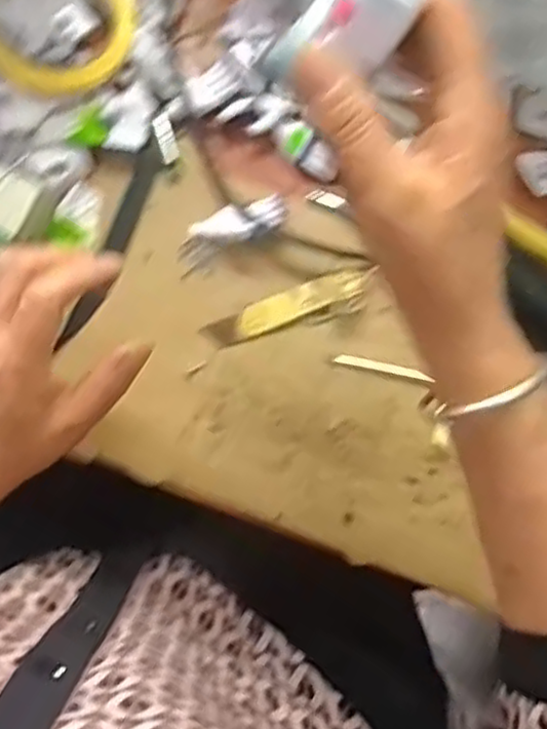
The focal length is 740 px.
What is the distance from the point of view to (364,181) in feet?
0.789

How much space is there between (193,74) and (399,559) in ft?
1.111

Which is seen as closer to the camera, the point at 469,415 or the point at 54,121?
the point at 469,415

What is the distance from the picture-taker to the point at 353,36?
235 millimetres

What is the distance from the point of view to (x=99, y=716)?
0.263 meters

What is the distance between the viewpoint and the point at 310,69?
23.4 centimetres

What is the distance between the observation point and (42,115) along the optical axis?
47.0cm

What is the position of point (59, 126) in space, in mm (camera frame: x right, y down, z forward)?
(-139, -155, 472)

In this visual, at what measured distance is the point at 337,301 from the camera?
458 mm

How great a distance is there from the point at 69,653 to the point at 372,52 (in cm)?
26.9

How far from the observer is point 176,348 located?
466 millimetres

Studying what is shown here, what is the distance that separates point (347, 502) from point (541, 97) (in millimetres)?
290

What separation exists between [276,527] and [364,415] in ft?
0.281

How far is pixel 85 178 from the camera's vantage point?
473 millimetres

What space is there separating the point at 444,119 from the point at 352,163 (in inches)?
1.41

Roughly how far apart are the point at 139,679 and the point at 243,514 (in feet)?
0.518

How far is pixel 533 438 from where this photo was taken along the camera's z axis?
0.277 metres

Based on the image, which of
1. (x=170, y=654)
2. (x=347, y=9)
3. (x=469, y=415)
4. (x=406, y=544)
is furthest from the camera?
(x=406, y=544)

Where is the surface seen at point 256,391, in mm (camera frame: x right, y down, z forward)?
(-11, 16, 462)

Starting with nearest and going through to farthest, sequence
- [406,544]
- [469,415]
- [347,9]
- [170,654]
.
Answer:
[347,9], [469,415], [170,654], [406,544]

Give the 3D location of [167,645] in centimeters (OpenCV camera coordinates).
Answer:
(-5.1, 13.6, 37.2)

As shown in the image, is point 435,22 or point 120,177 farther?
point 120,177

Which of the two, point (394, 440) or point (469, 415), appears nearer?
point (469, 415)
